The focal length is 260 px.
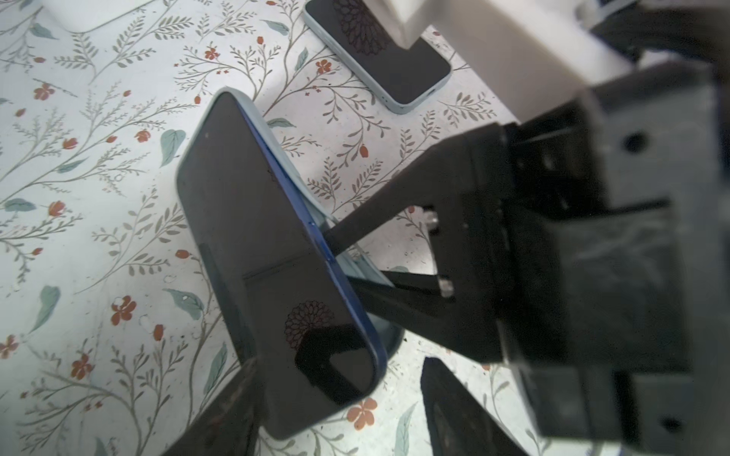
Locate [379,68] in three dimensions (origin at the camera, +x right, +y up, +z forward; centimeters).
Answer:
(2.9, 13.5, 23.4)

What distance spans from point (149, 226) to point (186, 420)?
0.403 ft

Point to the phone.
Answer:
(257, 220)

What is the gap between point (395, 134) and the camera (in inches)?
8.60

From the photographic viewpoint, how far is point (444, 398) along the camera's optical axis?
78 mm

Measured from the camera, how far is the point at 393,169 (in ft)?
0.684

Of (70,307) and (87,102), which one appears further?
(87,102)

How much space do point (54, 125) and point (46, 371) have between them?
17.8 cm

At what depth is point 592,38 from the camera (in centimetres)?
6.2

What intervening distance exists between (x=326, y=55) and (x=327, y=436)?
0.929 feet

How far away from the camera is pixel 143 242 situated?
18.2 cm

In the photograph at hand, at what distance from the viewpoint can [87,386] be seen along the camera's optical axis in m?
0.155

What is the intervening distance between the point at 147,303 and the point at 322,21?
0.271 meters

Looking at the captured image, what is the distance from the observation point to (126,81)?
0.737 ft

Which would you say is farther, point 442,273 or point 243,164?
point 243,164

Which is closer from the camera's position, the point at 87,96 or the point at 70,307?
the point at 70,307

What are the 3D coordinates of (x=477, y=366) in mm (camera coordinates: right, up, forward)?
(85, -86, 167)

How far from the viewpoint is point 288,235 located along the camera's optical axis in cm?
11.5
